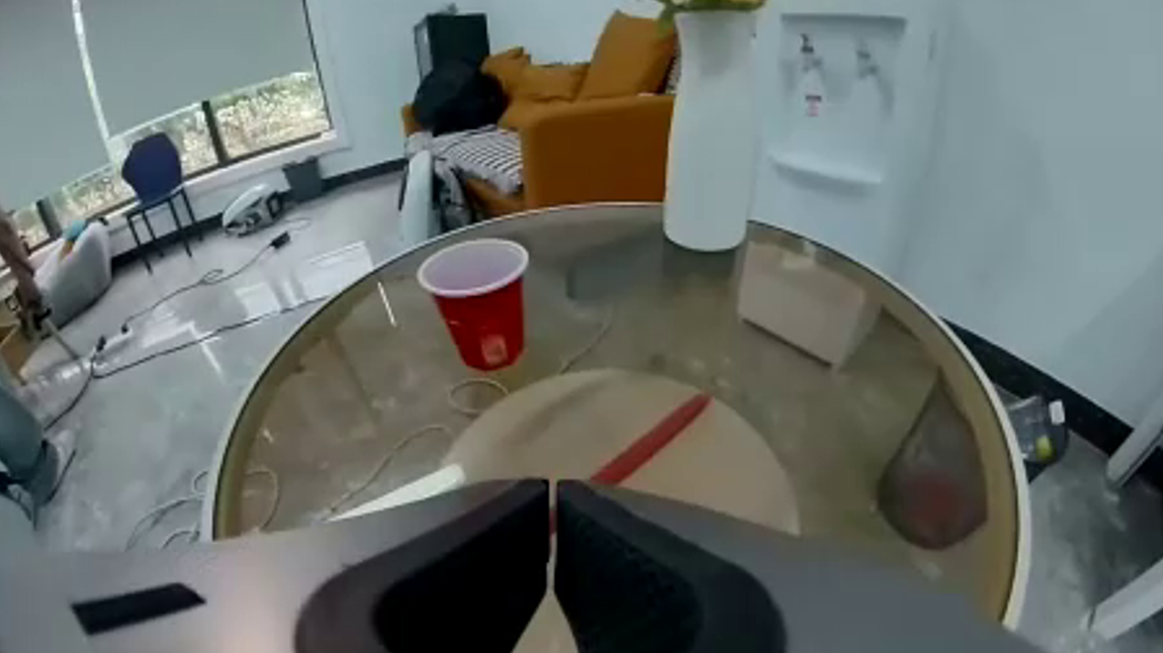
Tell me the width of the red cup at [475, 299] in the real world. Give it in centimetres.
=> Approximately 5.4 centimetres.
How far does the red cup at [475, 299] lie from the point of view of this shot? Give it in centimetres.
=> Approximately 23.6 centimetres.
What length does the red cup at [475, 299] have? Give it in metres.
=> Approximately 0.089 metres.
